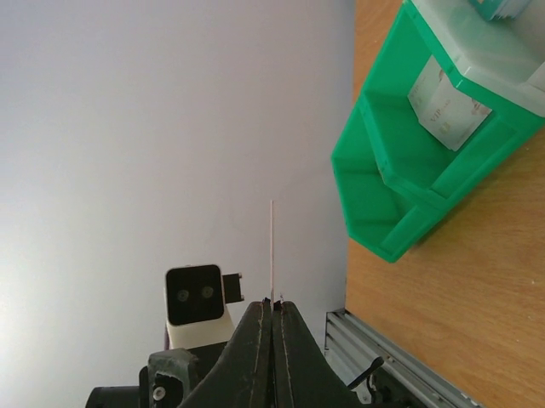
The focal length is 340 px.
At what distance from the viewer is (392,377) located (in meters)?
0.443

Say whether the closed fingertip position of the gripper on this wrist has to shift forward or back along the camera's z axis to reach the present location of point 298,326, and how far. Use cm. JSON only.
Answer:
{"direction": "back", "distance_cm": 2.1}

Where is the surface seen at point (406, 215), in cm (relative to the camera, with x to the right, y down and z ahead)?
(15.1, 1.5, 36.9)

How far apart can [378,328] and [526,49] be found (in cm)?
39.8

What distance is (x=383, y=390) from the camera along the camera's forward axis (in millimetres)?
455

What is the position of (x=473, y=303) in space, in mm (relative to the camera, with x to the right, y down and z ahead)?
(201, 102, 329)

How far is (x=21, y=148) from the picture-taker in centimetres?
57.2

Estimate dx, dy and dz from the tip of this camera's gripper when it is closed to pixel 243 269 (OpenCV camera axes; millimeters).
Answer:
(-53, 101, 574)

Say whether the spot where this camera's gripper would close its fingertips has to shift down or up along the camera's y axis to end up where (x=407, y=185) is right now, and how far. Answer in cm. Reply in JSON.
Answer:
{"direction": "up", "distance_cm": 5.0}

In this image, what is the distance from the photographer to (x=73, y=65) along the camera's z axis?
1.957ft

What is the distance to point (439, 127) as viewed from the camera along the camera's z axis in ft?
1.204

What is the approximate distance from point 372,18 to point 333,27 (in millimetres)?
156

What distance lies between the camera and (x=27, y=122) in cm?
57.4

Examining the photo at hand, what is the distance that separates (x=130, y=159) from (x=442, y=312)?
554 mm

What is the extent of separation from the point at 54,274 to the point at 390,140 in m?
0.594

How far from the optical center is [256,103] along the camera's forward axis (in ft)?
2.216

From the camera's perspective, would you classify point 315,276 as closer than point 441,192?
No

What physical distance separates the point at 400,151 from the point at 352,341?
0.373 meters

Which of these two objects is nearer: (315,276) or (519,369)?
(519,369)

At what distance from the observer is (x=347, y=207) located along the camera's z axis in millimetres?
458

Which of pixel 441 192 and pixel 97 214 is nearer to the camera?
pixel 441 192

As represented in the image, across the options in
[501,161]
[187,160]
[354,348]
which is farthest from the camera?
[187,160]

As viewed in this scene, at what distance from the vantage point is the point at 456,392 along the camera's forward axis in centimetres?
34.5

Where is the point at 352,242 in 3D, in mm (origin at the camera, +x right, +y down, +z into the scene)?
(151, 75, 610)

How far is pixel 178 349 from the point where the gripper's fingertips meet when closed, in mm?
121

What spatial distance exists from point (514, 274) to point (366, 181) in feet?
0.777

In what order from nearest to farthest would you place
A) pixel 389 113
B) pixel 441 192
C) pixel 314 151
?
pixel 441 192, pixel 389 113, pixel 314 151
